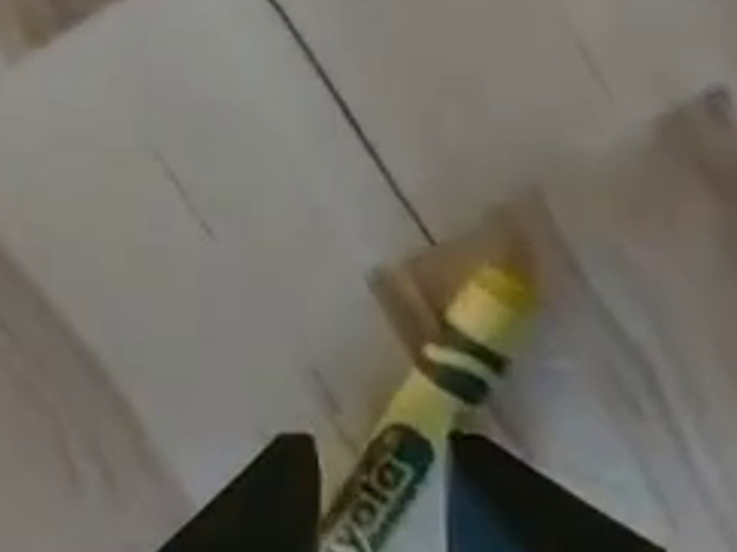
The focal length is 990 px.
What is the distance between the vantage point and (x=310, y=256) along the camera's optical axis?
111 mm

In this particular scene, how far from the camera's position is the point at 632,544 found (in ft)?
0.25

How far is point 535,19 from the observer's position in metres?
0.11

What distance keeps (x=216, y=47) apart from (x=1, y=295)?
37 millimetres

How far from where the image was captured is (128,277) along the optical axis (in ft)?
0.36

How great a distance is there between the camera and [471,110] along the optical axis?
0.354ft

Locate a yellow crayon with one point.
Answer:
[407, 456]

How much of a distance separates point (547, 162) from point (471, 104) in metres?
0.01

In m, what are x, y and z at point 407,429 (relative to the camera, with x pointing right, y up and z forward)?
(0.004, -0.017, 0.111)

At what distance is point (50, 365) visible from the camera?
0.11 meters

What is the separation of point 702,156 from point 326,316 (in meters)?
0.04

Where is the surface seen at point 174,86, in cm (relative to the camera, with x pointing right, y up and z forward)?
(-2.1, 2.0, 10.5)

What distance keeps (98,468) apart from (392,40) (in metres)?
0.06

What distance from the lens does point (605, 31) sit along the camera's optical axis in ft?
0.35

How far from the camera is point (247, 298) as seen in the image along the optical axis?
111mm
